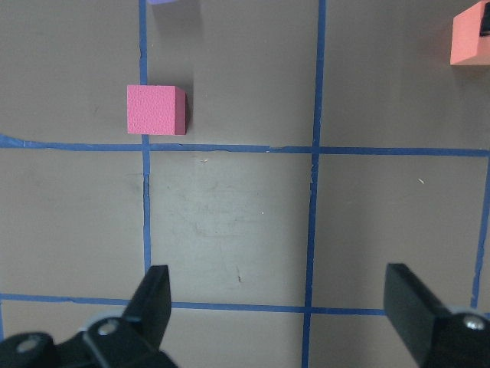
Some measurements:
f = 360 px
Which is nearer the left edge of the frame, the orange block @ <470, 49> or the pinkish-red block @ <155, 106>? the pinkish-red block
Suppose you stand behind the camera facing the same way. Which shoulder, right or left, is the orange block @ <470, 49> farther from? left
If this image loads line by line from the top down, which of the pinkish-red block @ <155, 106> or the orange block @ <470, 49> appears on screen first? the orange block
